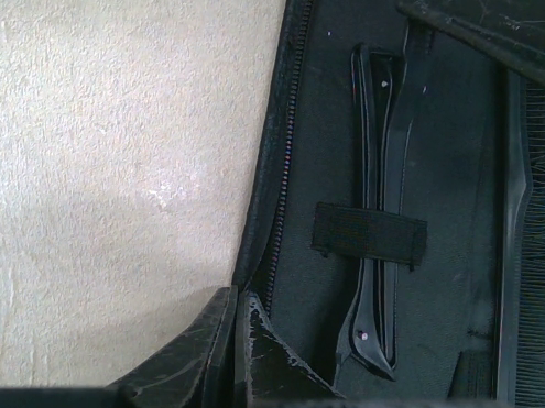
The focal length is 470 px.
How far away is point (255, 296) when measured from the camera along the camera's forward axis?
0.131 m

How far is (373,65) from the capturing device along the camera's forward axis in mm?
168

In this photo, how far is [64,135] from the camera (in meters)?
0.141

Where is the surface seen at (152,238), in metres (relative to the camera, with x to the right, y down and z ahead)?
(-0.038, 0.011, 0.148)

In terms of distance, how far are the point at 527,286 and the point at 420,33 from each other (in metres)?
0.102

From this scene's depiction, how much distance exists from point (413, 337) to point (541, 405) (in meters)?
0.057

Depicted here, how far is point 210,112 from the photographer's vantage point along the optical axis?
156 millimetres

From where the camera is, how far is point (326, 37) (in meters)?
0.166

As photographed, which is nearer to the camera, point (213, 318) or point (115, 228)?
point (213, 318)

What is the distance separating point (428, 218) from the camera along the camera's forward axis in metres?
0.171

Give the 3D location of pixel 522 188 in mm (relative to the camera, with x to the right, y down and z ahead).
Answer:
(94, -6, 179)

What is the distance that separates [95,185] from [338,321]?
90 mm

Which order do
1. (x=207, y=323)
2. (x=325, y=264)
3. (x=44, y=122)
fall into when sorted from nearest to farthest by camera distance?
(x=207, y=323), (x=44, y=122), (x=325, y=264)

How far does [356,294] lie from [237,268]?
41 millimetres

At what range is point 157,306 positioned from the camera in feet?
0.482

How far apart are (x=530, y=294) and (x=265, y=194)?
0.107 meters

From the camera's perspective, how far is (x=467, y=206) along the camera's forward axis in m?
0.175

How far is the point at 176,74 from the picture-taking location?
6.04 inches

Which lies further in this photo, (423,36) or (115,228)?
(423,36)

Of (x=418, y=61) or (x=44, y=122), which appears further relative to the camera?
(x=418, y=61)

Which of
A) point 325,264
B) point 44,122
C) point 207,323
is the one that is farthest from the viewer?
point 325,264

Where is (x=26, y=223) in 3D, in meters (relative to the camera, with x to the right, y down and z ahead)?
(-0.072, 0.006, 0.136)

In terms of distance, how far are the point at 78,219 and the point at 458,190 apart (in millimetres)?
131
